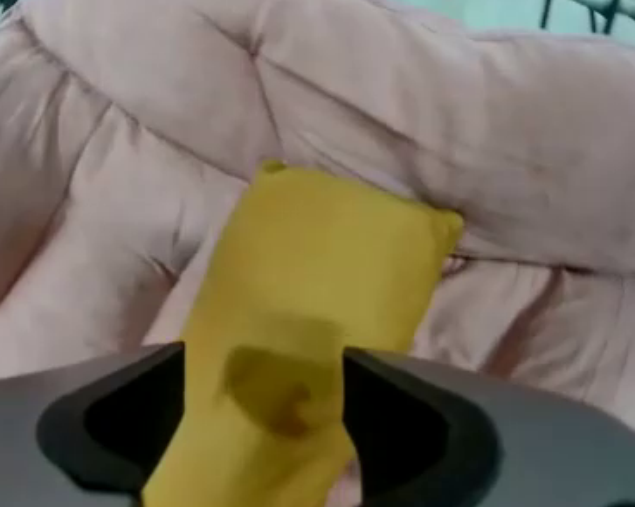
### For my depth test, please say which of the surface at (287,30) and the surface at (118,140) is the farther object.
The farther one is the surface at (118,140).

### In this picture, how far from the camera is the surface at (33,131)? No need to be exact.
Somewhere near 14 cm.

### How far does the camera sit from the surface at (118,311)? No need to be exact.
Maybe 21 cm.

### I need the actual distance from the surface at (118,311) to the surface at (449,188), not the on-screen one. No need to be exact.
Somewhere around 32 cm.

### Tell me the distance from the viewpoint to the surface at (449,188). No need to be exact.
I'd say 19 cm.

